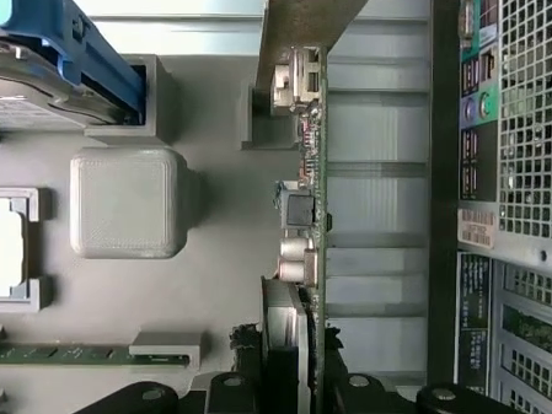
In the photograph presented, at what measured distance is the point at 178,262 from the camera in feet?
0.86

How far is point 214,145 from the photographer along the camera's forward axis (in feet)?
0.86

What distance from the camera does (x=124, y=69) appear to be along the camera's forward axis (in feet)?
0.64

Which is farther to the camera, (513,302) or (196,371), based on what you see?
(196,371)

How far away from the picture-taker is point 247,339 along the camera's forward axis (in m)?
0.14

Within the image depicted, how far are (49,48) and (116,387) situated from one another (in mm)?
199

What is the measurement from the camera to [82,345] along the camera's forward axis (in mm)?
258

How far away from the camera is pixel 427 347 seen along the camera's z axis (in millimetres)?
263

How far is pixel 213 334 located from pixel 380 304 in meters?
0.10

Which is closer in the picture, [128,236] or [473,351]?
[128,236]

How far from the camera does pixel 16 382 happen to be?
10.23 inches

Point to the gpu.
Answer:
(316, 186)

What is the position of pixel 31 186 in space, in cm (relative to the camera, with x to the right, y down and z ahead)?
(-13.3, -1.1, 25.7)

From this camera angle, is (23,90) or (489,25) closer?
(23,90)

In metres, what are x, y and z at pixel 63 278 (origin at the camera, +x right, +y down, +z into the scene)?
(-0.116, 0.039, 0.260)

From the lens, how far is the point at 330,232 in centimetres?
27.3

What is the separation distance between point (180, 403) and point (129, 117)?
15.0cm

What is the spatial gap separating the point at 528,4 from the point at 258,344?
0.17 m
